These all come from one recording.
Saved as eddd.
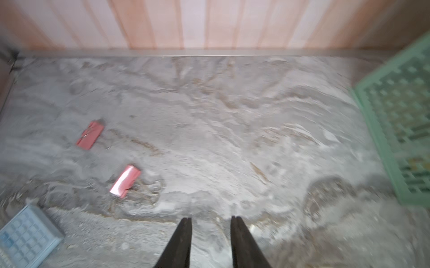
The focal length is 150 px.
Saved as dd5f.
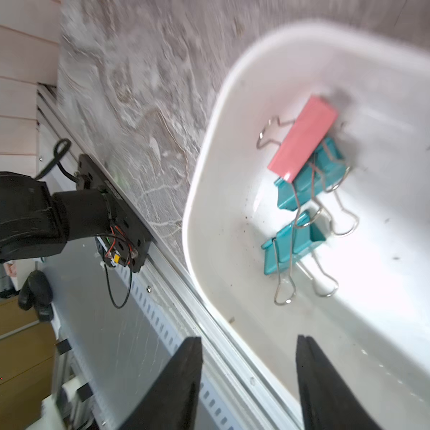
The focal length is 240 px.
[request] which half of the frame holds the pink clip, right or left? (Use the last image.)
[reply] right
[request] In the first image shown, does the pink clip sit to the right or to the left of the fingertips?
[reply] left
